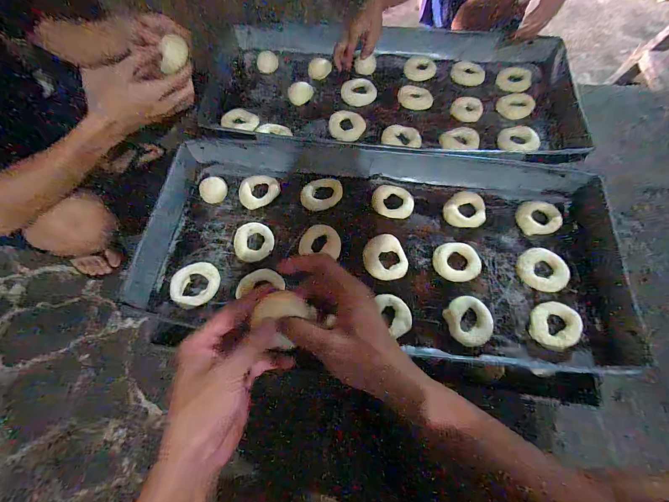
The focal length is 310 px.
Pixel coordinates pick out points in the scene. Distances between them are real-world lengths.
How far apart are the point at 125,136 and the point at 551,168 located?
2.552ft

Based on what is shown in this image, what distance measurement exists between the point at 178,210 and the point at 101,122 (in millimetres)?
185

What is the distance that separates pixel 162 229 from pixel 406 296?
0.465m

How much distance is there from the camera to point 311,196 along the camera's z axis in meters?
0.623

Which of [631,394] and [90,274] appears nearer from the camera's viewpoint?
[631,394]

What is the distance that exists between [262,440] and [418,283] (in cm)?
36.3

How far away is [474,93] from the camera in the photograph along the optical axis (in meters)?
0.774

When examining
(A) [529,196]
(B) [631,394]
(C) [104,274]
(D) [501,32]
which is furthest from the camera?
(D) [501,32]

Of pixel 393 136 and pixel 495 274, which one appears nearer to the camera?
pixel 495 274

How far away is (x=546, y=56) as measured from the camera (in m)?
0.744

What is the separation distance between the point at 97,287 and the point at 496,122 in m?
0.876

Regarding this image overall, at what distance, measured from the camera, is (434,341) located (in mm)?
523

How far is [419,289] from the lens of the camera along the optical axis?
0.548 m

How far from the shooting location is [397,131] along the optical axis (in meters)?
0.697

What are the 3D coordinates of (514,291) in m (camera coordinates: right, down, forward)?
(0.318, 0.072, 0.554)

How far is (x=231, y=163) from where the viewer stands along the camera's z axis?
2.220 feet

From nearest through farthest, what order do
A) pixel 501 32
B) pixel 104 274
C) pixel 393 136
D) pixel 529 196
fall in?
pixel 104 274 < pixel 529 196 < pixel 393 136 < pixel 501 32

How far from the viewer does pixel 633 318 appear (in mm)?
487

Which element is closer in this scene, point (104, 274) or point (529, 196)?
point (104, 274)

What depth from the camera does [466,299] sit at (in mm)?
531

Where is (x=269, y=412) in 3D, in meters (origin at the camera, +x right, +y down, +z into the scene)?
(-0.060, 0.150, 0.291)

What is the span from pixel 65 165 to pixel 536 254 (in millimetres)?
788

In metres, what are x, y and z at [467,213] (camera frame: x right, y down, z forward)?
(0.258, -0.072, 0.607)
